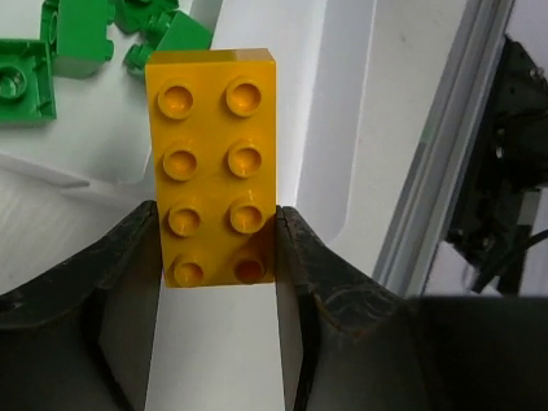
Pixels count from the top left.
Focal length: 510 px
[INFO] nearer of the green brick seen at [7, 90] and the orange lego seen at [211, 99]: orange lego
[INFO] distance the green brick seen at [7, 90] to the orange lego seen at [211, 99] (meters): 0.116
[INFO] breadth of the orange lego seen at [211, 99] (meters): 0.031
